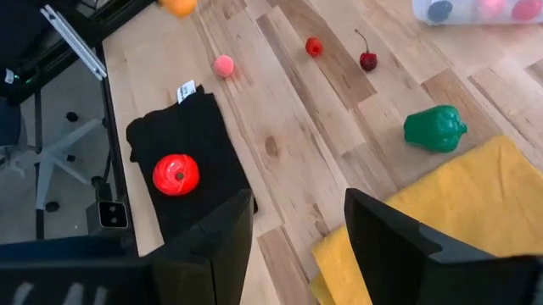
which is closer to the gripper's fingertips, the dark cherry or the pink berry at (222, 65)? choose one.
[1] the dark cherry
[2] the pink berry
1

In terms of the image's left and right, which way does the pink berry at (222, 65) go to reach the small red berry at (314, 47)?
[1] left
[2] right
2

